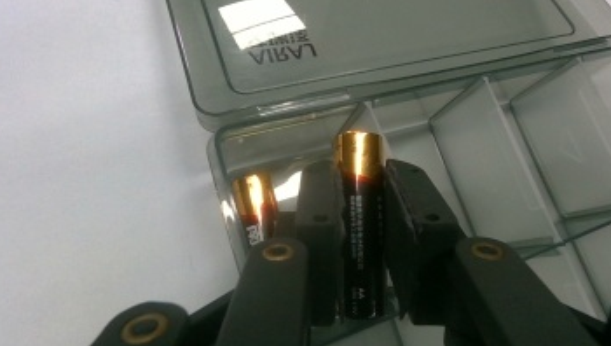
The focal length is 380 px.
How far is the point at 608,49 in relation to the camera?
0.504 ft

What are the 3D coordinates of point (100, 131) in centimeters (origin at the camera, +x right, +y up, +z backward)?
(-7.5, 1.5, -14.2)

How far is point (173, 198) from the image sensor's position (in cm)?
14.0

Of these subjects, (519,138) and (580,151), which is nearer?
(580,151)

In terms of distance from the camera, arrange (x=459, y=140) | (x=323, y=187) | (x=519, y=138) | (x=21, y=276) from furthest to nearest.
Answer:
(x=519, y=138) > (x=459, y=140) > (x=21, y=276) > (x=323, y=187)

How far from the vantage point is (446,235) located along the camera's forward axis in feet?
0.235

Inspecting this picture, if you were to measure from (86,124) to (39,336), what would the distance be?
0.071 meters

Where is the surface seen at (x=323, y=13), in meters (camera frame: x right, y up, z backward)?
(0.008, 0.073, -0.171)

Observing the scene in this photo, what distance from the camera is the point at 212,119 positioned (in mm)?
114

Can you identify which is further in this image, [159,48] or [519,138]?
[519,138]

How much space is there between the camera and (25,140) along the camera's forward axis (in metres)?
0.136

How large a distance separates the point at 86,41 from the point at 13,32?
0.081ft

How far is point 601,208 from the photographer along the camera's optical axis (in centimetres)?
15.1

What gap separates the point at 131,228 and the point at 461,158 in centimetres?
13.0

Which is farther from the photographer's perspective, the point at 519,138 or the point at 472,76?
the point at 519,138

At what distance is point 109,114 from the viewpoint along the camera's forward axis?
0.144m

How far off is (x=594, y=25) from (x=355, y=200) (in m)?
0.201

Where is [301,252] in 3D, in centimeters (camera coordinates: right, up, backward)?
(-0.1, -1.5, -7.0)

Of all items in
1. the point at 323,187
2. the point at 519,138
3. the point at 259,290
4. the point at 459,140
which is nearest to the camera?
the point at 259,290

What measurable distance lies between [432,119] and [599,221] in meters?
0.082

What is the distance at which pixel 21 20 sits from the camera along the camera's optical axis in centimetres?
14.7

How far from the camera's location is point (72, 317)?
0.124 meters

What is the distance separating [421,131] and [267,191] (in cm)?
7.8
